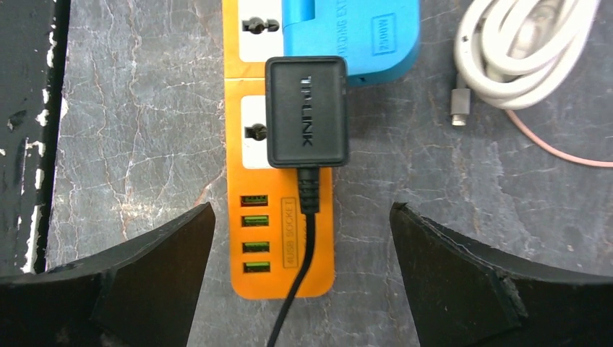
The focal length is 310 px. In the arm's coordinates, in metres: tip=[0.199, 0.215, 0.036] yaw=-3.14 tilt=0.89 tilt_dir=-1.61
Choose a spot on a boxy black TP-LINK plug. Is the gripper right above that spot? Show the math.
Boxy black TP-LINK plug: at (306, 112)
Spot straight below the gripper: (301, 209)
Gap right in the picture ~ -0.001 m
Gap up in the picture ~ 0.035 m
Picture right, in the arm's axes = (cos(yaw), sin(yaw)) = (cos(-3.14), sin(-3.14)) = (-1.000, -0.002)
Picture up, in the arm's axes = (-sin(yaw), cos(yaw)) = (0.002, -1.000)
Move = gap right * picture right + gap up * picture up = -0.001 * (-1.000, -0.002) + 0.035 * (0.002, -1.000) = (0.001, -0.035) m
New position = tip + move = (0.199, 0.215) + (0.001, -0.035) = (0.200, 0.180) m
Length of the move = sqrt(0.001**2 + (-0.035)**2) = 0.035 m
Lined up (within 0.02 m)? 0.035 >= 0.02, so no
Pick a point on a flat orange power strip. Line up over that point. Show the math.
Flat orange power strip: at (279, 181)
Spot straight below the gripper: (301, 209)
Gap right in the picture ~ -0.010 m
Gap up in the picture ~ 0.013 m
Picture right, in the arm's axes = (cos(yaw), sin(yaw)) = (cos(-3.14), sin(-3.14)) = (-1.000, -0.002)
Picture up, in the arm's axes = (-sin(yaw), cos(yaw)) = (0.002, -1.000)
Move = gap right * picture right + gap up * picture up = -0.010 * (-1.000, -0.002) + 0.013 * (0.002, -1.000) = (0.010, -0.013) m
New position = tip + move = (0.199, 0.215) + (0.010, -0.013) = (0.209, 0.202) m
Length of the move = sqrt(0.010**2 + (-0.013)**2) = 0.016 m
Lined up before moving (within 0.02 m)? 0.016 < 0.02, so yes
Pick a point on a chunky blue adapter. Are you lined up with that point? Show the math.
Chunky blue adapter: at (362, 36)
Spot straight below the gripper: (301, 209)
Gap right in the picture ~ 0.022 m
Gap up in the picture ~ 0.068 m
Picture right, in the arm's axes = (cos(yaw), sin(yaw)) = (cos(-3.14), sin(-3.14)) = (-1.000, -0.002)
Picture up, in the arm's axes = (-sin(yaw), cos(yaw)) = (0.002, -1.000)
Move = gap right * picture right + gap up * picture up = 0.022 * (-1.000, -0.002) + 0.068 * (0.002, -1.000) = (-0.022, -0.068) m
New position = tip + move = (0.199, 0.215) + (-0.022, -0.068) = (0.177, 0.147) m
Length of the move = sqrt((-0.022)**2 + (-0.068)**2) = 0.071 m
Lined up (within 0.02 m)? 0.071 >= 0.02, so no
